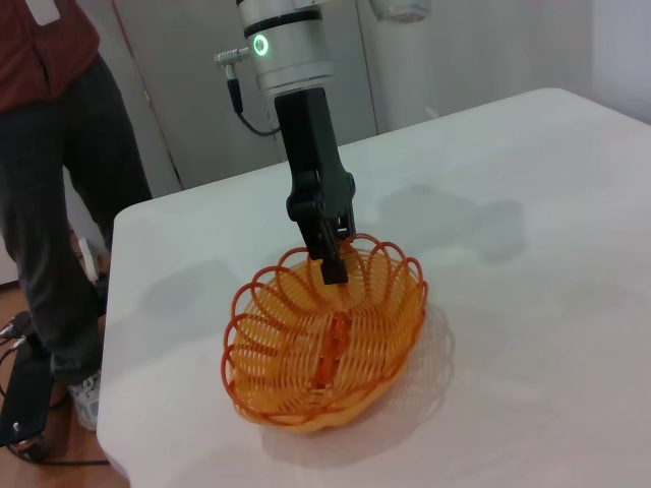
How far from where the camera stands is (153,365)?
1.572 ft

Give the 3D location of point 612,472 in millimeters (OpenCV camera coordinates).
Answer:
(154, 124, 341)

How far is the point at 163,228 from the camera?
67.2 centimetres

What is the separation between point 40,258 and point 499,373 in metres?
1.08

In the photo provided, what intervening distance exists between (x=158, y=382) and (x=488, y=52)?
892 mm

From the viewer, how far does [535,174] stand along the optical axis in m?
0.64

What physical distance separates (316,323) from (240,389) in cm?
7.4

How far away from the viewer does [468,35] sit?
3.922ft

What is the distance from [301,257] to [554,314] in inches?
9.09

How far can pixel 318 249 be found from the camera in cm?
44.3

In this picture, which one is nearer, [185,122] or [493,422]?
[493,422]

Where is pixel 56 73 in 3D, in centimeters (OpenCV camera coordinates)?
(-49.9, -31.1, 112.5)

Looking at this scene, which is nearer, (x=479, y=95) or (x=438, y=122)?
(x=438, y=122)

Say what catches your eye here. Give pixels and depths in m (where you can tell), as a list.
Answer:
- floor [67, 435]: 1.412 m
- person [51, 154]: 1.173 m
- basket [326, 352]

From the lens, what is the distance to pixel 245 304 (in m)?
0.53

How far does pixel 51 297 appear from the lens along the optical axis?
4.231 feet

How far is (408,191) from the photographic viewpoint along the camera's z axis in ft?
2.15

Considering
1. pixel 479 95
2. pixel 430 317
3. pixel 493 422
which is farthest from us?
pixel 479 95
